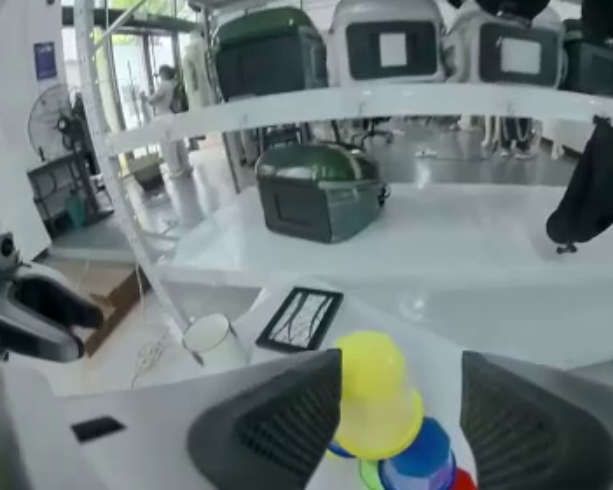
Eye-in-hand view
The picture puts pixel (575,265) at a depth of 42.3 centimeters.
The camera depth at pixel (502,152) is 250.0 centimeters.
From where the picture was taken, pixel (404,32) is about 51.1 centimeters away.
Pixel (346,208) lies at roughly 66.5 centimeters from the camera.
